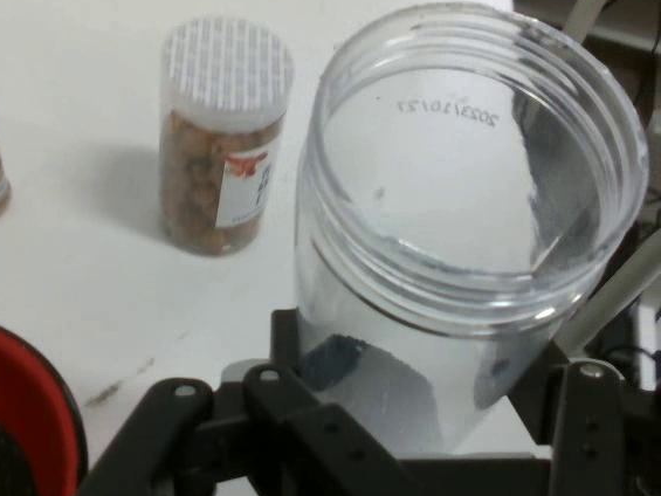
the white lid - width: 6.1 cm
